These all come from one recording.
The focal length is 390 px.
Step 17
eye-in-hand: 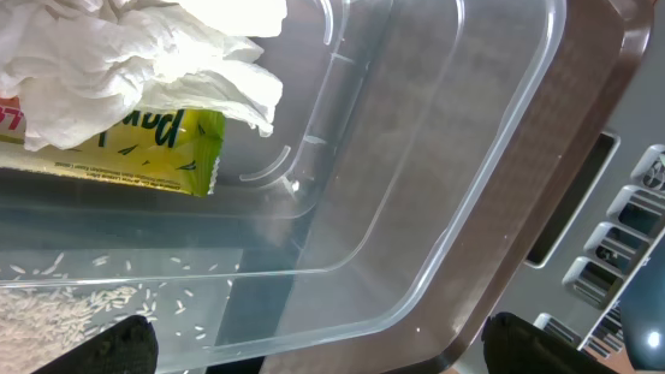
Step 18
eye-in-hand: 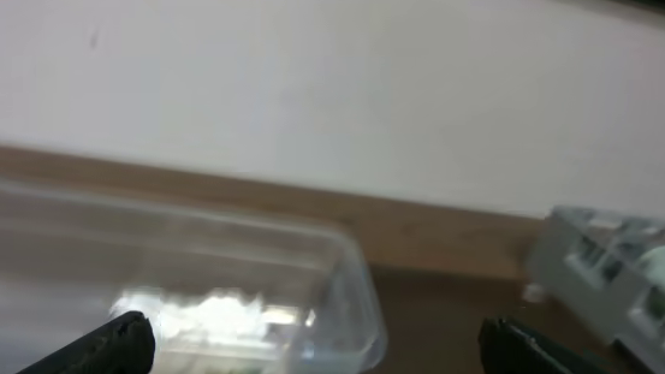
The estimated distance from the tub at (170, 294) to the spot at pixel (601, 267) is 0.469m.
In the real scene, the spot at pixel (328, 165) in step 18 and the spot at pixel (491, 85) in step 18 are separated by 0.280m, point to point.
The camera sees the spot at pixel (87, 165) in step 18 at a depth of 0.497m.
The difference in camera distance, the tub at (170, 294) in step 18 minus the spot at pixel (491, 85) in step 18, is -0.284m.
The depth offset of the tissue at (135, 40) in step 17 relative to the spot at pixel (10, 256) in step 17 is -0.037m.
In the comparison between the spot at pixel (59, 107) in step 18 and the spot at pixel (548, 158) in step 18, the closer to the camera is the spot at pixel (59, 107) in step 18.
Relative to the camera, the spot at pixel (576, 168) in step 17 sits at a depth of 0.405m.
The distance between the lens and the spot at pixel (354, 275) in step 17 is 0.302m.
